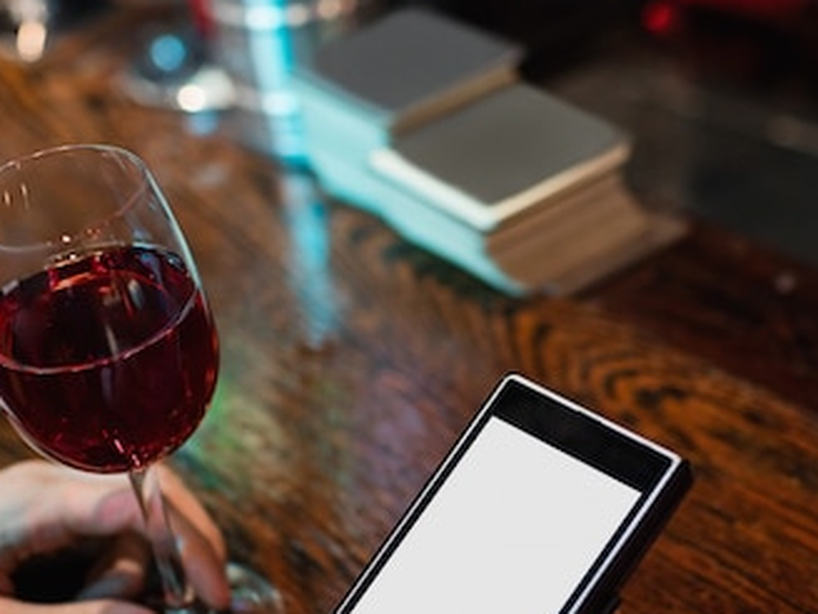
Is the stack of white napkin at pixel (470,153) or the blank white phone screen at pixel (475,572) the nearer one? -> the blank white phone screen
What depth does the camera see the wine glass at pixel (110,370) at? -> about 25.4 inches
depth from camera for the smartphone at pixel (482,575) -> about 25.5 inches
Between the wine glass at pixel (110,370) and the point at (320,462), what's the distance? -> about 6.9 inches
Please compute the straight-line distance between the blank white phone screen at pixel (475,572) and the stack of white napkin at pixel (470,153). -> about 11.4 inches
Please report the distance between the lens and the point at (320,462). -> about 31.8 inches
